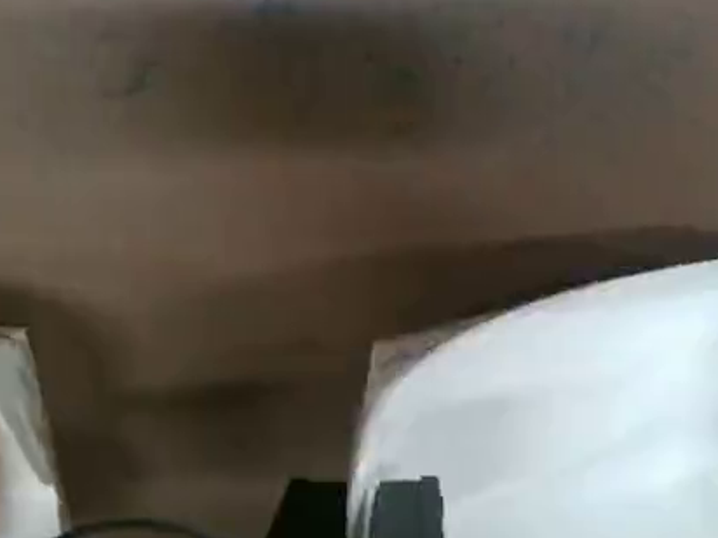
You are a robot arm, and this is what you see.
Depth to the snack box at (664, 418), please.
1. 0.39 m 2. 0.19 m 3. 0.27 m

2. 0.19 m

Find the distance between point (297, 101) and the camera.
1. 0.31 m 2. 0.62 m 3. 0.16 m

3. 0.16 m

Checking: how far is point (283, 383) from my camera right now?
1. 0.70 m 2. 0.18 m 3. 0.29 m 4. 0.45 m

2. 0.18 m

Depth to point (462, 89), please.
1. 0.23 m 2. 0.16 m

2. 0.16 m

